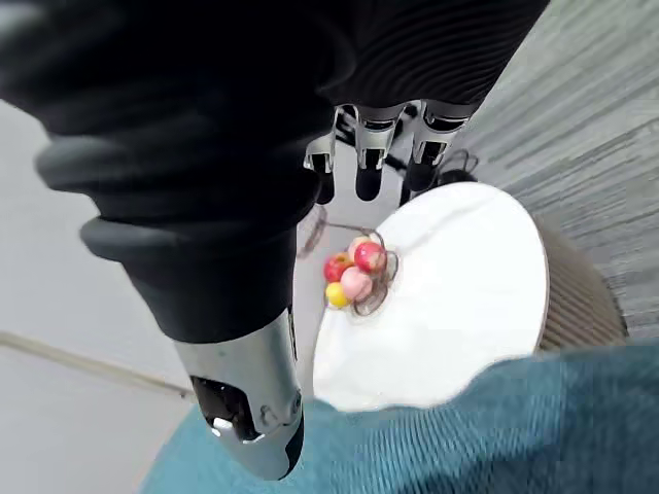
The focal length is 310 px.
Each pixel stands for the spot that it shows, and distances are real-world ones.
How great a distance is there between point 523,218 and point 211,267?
0.53 meters

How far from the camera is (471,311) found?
46.8 cm

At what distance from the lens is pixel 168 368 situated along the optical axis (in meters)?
0.73

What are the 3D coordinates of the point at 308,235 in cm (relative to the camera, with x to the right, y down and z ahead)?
(-4.5, -8.8, 110.0)

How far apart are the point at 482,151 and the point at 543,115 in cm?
19.1

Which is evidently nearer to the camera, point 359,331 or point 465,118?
point 465,118

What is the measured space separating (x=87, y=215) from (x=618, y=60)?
4.680ft

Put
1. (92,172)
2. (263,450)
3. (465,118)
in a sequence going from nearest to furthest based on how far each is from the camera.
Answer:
(92,172)
(263,450)
(465,118)

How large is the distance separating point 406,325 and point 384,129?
1.569 ft

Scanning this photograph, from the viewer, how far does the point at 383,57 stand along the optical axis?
69mm

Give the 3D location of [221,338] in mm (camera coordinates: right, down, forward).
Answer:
(-21, 16, 65)

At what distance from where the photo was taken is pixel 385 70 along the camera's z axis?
0.242 ft

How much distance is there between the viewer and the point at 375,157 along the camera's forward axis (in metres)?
0.17

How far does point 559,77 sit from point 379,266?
0.83 meters

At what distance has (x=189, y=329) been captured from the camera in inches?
2.52

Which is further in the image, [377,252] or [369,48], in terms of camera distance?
[377,252]

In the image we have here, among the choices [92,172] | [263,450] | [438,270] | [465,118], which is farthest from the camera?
[438,270]

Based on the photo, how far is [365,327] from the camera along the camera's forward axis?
0.68 meters

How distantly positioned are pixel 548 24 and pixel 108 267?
156.1 centimetres

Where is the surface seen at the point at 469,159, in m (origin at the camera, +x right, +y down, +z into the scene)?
(0.529, -0.361, 1.111)

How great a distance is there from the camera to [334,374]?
0.70 metres

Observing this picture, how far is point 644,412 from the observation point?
0.282 ft

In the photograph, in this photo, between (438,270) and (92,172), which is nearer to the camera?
(92,172)
